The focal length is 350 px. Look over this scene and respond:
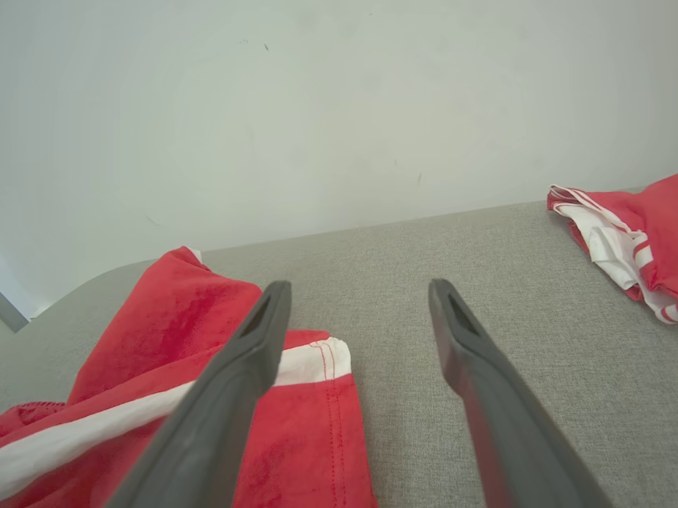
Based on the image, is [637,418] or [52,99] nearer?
[637,418]

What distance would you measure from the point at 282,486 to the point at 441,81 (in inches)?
18.47

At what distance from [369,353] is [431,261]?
0.383 feet

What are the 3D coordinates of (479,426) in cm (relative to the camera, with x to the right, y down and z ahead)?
(2.8, 3.4, 6.6)

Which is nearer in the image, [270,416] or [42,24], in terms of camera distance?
[270,416]

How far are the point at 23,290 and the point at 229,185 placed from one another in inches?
31.18

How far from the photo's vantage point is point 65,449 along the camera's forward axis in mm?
179

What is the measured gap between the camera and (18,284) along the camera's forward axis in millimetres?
985

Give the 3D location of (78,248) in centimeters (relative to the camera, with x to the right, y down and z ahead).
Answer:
(-59.1, -1.4, 82.8)

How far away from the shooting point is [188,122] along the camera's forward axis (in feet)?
1.914

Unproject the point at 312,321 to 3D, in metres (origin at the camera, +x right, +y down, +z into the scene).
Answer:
(-0.020, 0.053, 0.273)

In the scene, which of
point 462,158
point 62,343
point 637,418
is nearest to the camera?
point 637,418

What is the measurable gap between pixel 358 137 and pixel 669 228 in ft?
1.304

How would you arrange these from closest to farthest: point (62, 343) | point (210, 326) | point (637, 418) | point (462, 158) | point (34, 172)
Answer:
point (637, 418), point (210, 326), point (62, 343), point (462, 158), point (34, 172)

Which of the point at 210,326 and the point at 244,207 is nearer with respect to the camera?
the point at 210,326

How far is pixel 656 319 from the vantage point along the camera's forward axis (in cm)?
18.7

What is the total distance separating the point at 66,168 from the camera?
71.6cm

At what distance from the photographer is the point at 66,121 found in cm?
65.7

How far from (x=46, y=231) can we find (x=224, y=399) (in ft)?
3.309

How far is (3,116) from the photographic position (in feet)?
2.289

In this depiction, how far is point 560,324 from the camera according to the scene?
0.207 m

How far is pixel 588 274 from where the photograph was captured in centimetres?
23.5

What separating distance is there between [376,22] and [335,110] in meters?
0.124
